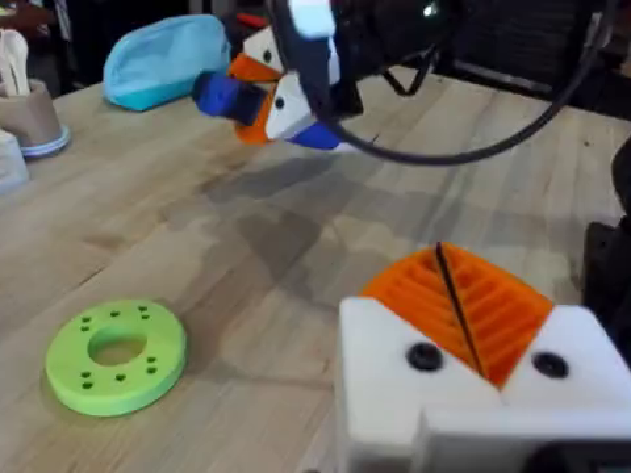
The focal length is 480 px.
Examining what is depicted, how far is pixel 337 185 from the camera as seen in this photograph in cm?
55.2

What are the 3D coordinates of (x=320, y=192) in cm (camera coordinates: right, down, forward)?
(0.5, -4.9, 53.8)

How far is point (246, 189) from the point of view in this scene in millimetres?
529

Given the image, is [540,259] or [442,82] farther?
[442,82]

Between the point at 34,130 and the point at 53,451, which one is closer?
the point at 53,451

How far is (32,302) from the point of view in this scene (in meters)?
0.37

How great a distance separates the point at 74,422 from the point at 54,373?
0.03 metres

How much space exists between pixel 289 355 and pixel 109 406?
0.12 meters

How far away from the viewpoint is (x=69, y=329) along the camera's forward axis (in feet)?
1.09

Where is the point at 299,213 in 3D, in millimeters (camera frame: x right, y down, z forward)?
(-17, -24, 501)

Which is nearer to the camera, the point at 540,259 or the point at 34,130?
the point at 540,259

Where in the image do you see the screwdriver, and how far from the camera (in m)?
(216, 96), 0.410 m

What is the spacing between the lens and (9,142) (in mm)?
474

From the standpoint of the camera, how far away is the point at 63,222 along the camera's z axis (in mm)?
454

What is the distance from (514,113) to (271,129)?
1.730ft

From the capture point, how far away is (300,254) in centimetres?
44.8

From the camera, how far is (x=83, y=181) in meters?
0.51

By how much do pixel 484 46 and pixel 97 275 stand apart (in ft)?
5.35
